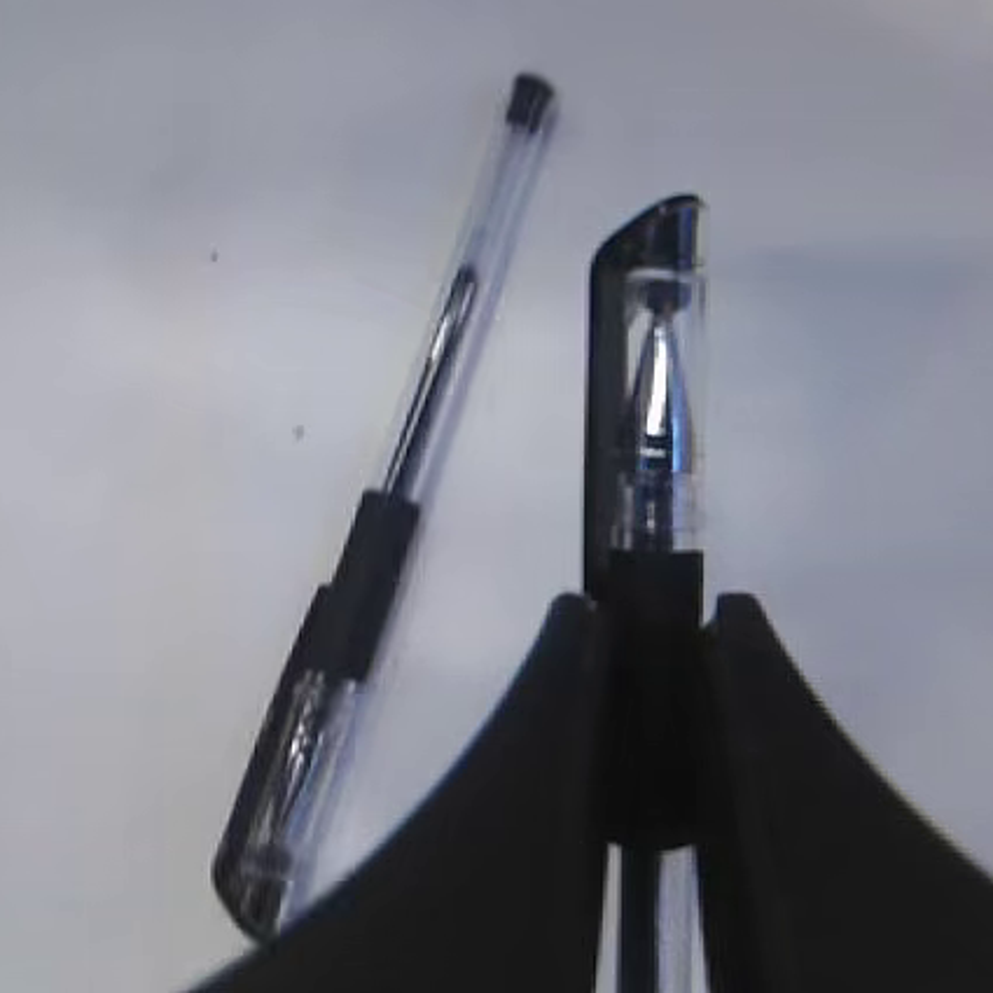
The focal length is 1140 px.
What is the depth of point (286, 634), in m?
0.192
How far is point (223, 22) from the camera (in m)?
0.222
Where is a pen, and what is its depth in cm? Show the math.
Position in the image: (262, 863)
Endpoints: (241, 928), (526, 75)
Span in the image = sqrt((526 - 241)**2 + (928 - 75)**2) = 899 px
Real span ~ 15.6 cm
Depth = focal length * real span / span in the image = 1140 * 15.6 / 899 = 19.8 cm
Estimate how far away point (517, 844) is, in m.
0.074
